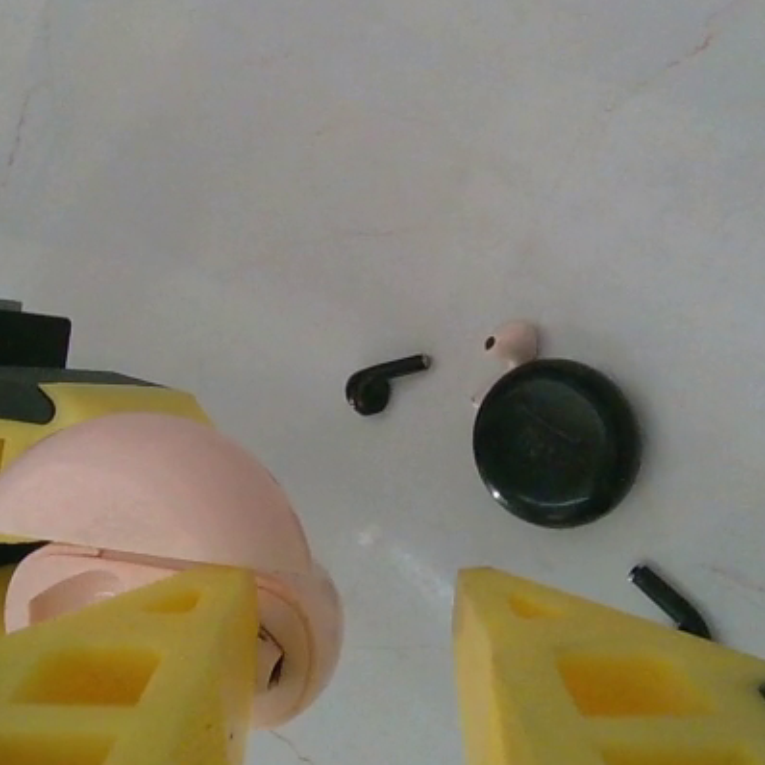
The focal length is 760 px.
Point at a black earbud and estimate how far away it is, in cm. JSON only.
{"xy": [385, 381], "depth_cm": 27.0}
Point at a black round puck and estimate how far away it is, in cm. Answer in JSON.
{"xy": [558, 439], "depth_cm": 21.4}
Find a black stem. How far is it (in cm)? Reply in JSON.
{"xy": [667, 596], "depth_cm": 20.7}
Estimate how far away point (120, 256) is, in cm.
37.4
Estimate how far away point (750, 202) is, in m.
0.208
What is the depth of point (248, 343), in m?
0.316
